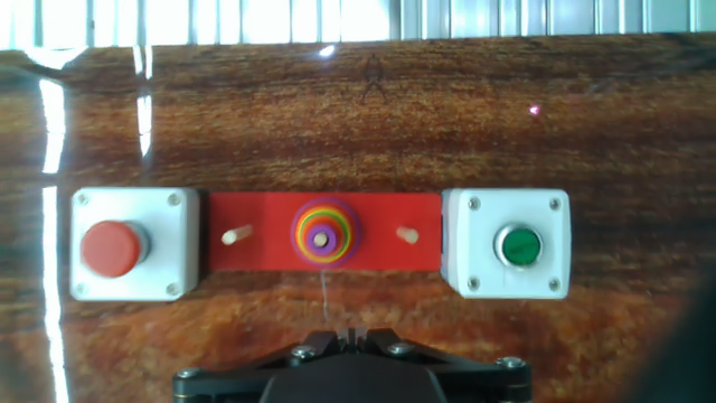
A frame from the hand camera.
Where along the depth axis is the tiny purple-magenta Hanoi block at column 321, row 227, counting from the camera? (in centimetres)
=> Maybe 33.1 centimetres.
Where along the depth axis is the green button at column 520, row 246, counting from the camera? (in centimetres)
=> Maybe 31.7 centimetres.
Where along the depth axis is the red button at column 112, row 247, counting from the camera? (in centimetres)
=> Maybe 29.8 centimetres.
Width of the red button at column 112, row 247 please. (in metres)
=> I'd put it at 0.033 metres.
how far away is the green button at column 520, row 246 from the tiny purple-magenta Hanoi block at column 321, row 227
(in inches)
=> Roughly 5.0 inches.
